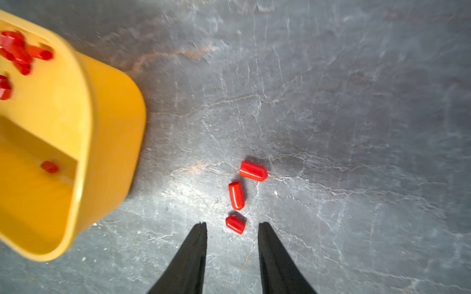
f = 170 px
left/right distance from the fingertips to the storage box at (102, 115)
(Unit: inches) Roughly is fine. Should be 3 in to the left.
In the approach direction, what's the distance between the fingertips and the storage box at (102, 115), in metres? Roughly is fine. Still 0.04 m.
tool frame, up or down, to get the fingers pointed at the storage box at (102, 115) Move the gripper up.
